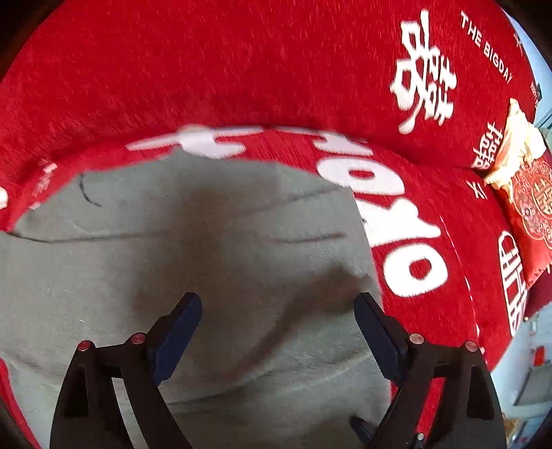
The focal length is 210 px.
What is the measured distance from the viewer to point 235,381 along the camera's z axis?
11.5cm

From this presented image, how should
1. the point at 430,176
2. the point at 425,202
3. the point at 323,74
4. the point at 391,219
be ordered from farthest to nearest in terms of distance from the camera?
the point at 430,176 > the point at 425,202 > the point at 391,219 > the point at 323,74

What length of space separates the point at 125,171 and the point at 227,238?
14.2cm

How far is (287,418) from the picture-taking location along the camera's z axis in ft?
0.355

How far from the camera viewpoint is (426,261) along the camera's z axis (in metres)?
0.205

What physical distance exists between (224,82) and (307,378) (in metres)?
0.258

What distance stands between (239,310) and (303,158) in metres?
0.183

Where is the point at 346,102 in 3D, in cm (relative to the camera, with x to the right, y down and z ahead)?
(8.0, -15.5, 20.5)

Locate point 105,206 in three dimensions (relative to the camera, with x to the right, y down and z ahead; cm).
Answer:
(-16.4, -2.7, 15.3)

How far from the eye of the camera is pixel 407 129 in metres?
0.245

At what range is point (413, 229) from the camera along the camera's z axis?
22.4 centimetres

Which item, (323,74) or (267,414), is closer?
(267,414)

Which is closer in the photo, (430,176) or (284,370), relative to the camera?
(284,370)

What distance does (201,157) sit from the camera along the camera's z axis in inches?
7.43

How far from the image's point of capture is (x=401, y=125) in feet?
0.782

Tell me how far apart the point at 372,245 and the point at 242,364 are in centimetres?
15.9

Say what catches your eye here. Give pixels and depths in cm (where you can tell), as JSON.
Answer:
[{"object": "grey knit sweater", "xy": [214, 249], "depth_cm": 15.5}, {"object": "red embroidered cushion", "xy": [533, 204]}, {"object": "red sofa cover", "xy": [242, 76], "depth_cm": 15.7}]

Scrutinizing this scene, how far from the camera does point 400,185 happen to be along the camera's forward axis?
0.857 feet
